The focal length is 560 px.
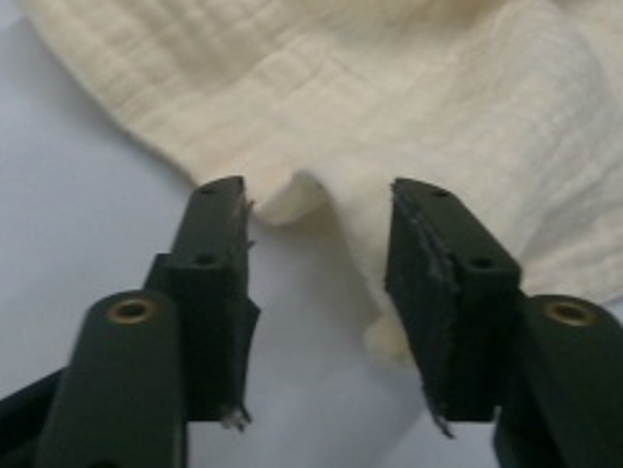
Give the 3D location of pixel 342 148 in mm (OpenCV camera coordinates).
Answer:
(8, -23, 154)

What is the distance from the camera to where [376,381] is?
0.454 ft

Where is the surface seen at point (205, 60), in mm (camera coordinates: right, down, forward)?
(-32, -51, 165)

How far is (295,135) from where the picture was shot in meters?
0.162

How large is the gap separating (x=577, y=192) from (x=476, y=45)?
6.2 centimetres

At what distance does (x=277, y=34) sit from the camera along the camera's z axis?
0.171 meters

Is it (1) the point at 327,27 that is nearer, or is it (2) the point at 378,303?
(2) the point at 378,303

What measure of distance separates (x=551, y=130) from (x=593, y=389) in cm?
10.5

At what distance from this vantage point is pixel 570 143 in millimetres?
155

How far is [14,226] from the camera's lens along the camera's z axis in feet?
0.475

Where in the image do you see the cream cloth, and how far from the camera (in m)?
(458, 73), 0.176 m

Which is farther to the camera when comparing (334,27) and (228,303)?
(334,27)

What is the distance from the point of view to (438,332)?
86 mm

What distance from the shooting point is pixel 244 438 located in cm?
12.8

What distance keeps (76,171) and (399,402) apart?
10.7 cm

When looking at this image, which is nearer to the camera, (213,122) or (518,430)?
(518,430)

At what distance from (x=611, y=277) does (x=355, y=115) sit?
0.083m

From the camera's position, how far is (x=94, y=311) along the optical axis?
7.4cm
